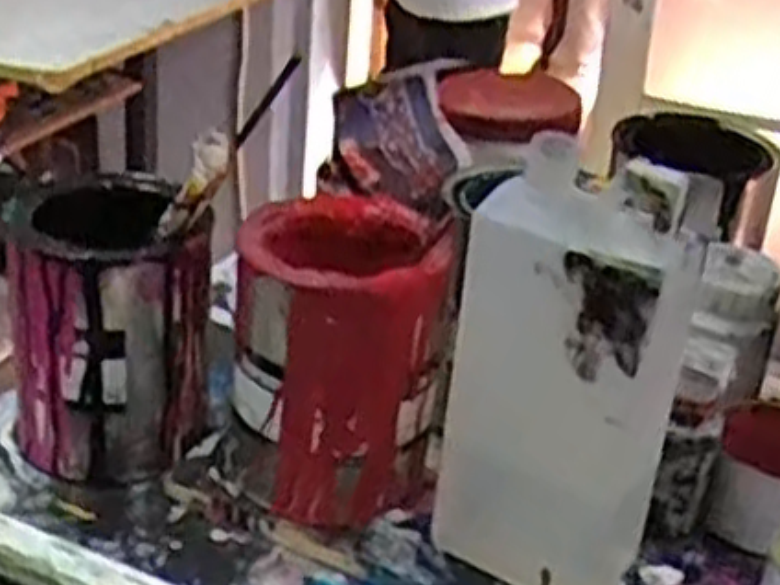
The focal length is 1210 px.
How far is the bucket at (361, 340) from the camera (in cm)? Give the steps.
Edges: (355, 194), (307, 526)
Real size ~ 17.9 cm
Apparent size = sqrt((355 - 307)**2 + (526 - 194)**2) = 335 px
Distance from the camera = focal length * real size / apparent size = 1210 * 17.9 / 335 = 64.7 cm
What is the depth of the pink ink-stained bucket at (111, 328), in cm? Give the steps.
Edges: (105, 172), (105, 485)
Real size ~ 17.5 cm
Apparent size = 485 - 172 = 313 px
Distance from the camera = focal length * real size / apparent size = 1210 * 17.5 / 313 = 67.7 cm
